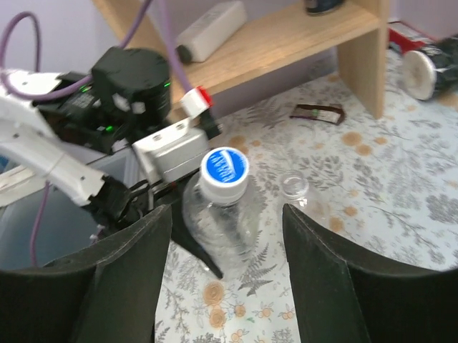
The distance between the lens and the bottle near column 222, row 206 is 19 centimeters.
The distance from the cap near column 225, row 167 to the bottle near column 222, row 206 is 3 centimeters.
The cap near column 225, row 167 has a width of 3 centimeters.
